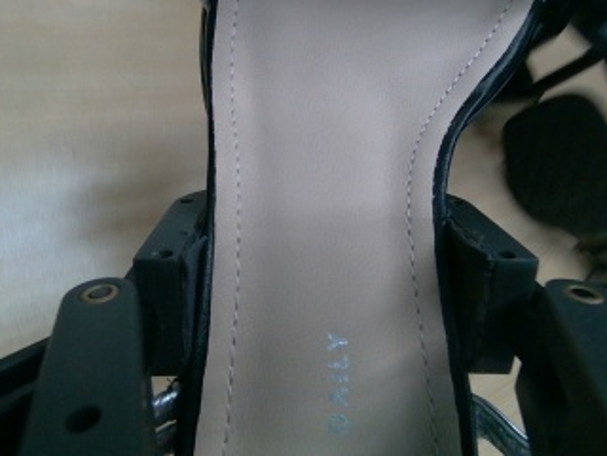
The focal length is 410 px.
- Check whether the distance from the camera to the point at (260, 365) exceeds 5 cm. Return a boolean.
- true
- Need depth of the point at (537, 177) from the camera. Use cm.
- About 35.2 cm.
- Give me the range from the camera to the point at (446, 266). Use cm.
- I'd estimate 9.0 cm.
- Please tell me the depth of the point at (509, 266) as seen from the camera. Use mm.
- Depth: 77 mm.
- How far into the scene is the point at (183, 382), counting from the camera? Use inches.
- It's 3.2 in away.
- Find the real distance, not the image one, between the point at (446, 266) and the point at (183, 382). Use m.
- My estimate is 0.060 m.
